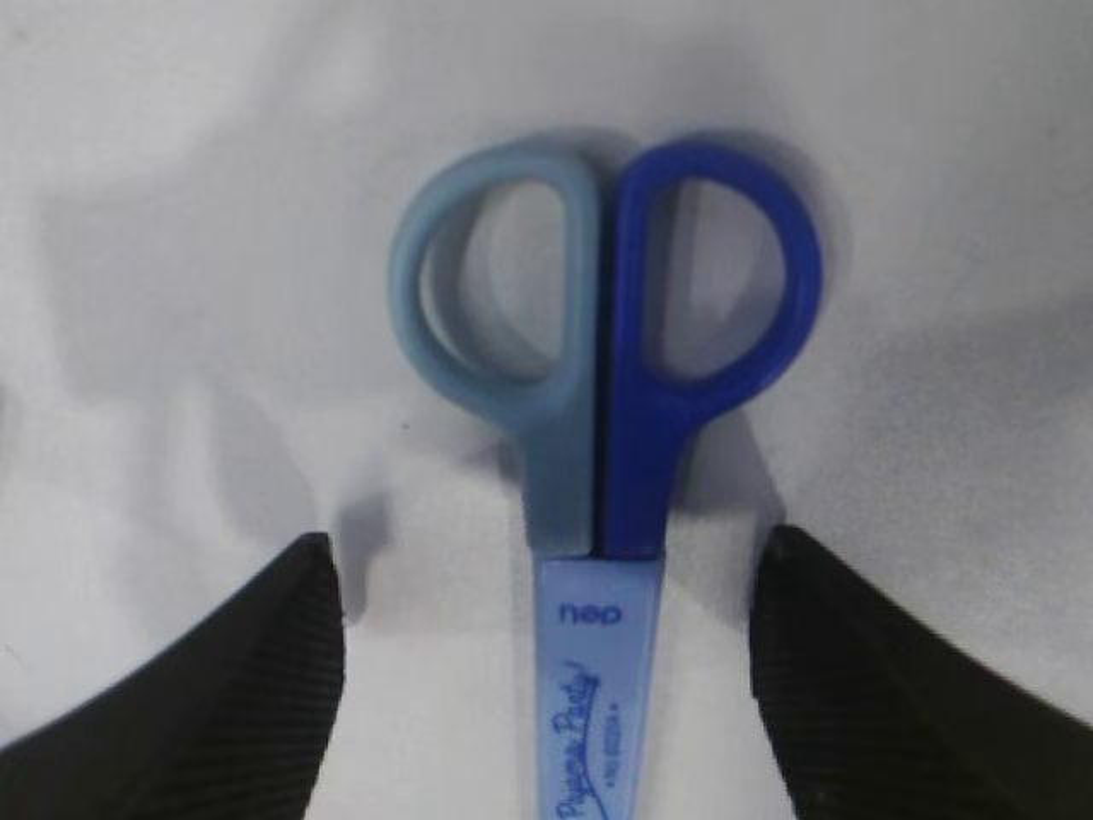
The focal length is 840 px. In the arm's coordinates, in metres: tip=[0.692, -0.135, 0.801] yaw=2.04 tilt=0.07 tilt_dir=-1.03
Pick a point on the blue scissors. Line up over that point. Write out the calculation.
Blue scissors: at (598, 463)
Spot straight below the gripper: (542, 553)
Gap right in the image ≈ 0.008 m
Gap up in the image ≈ 0.015 m
Image right, in the arm's axes = (cos(yaw), sin(yaw)) = (cos(2.04), sin(2.04)) = (-0.452, 0.892)
Image up, in the arm's axes = (-sin(yaw), cos(yaw)) = (-0.892, -0.452)
Move = gap right × image right + gap up × image up = 0.008 × (-0.452, 0.892) + 0.015 × (-0.892, -0.452) = (-0.017, 0.000) m
Target = tip + move = (0.692, -0.135) + (-0.017, 0.000) = (0.675, -0.135) m
Length of the move = √((-0.017)² + 0.000²) = 0.017 m
Already lined up (within 0.02 m)? 0.017 < 0.02, so yes
